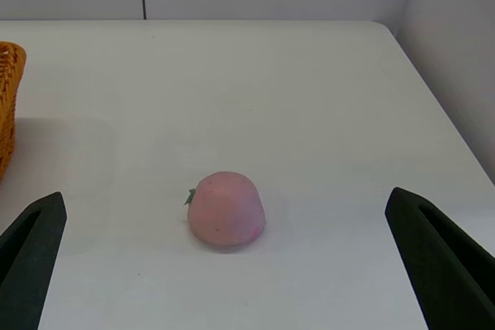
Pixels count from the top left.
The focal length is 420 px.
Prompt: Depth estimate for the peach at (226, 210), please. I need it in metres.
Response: about 0.32 metres

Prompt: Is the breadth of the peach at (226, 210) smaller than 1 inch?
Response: no

